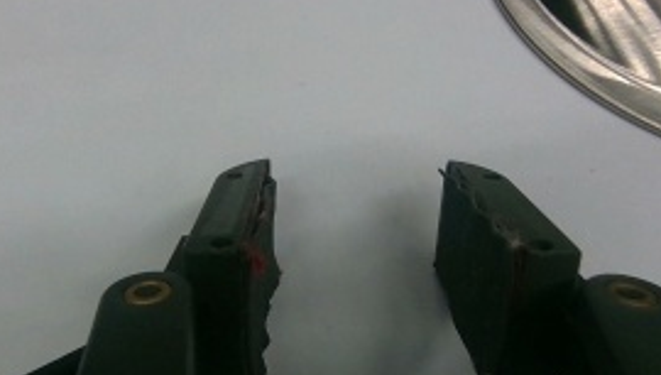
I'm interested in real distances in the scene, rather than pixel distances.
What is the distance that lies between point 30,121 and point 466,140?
109 mm

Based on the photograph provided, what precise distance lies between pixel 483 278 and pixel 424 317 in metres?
0.03

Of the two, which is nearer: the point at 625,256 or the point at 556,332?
the point at 556,332

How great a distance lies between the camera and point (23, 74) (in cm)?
13.9

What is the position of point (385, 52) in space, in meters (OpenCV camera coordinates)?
(0.015, -0.036, 0.143)

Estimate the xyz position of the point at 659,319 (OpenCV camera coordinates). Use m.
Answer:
(0.037, 0.015, 0.062)

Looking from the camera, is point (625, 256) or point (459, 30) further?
point (459, 30)

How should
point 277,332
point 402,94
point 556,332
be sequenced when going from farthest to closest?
point 402,94, point 277,332, point 556,332

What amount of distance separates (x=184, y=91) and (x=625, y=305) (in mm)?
110

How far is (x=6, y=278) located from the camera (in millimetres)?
110

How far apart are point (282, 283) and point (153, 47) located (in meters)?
0.08

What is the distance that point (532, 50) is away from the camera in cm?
14.3

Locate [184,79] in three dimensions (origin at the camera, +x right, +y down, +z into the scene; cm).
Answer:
(-3.8, -2.8, 13.9)

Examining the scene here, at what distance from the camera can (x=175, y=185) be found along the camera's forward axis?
0.12 m

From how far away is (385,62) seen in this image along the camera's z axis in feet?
0.47

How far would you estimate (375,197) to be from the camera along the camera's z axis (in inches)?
4.75

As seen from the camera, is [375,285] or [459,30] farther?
[459,30]

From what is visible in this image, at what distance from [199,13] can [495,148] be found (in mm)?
90

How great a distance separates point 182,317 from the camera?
61mm

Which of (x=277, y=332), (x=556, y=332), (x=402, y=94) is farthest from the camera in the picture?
(x=402, y=94)

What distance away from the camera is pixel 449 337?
0.10 meters

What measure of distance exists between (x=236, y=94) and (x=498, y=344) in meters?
0.09

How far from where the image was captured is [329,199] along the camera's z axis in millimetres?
120
